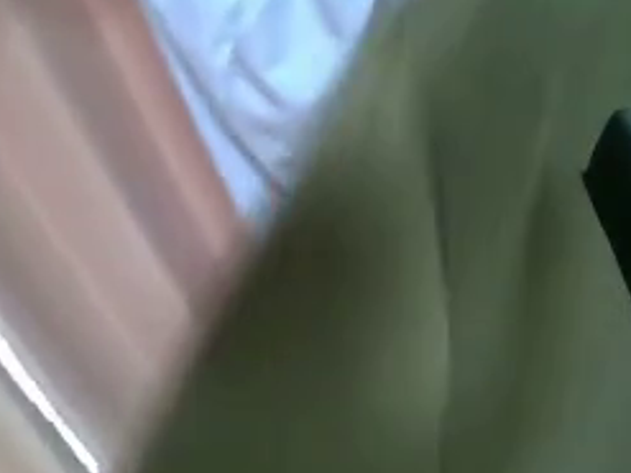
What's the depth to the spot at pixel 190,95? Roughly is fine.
66 cm.
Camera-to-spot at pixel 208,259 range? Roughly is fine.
96 cm.
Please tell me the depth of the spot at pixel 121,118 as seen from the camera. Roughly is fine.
81 cm.
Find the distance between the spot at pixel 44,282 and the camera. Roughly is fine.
86 cm.
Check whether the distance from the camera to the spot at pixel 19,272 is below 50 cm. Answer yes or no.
No.
